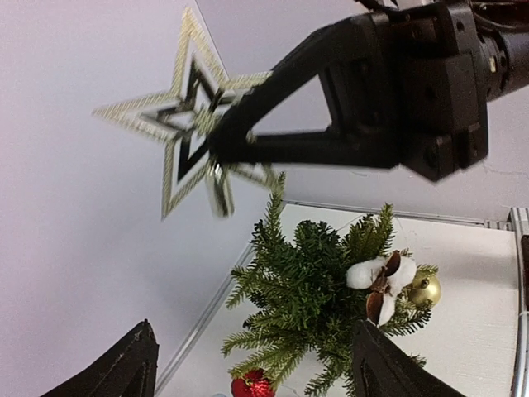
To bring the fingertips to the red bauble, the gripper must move zero centimetres left, twenty-four centimetres down and ten centimetres forward.
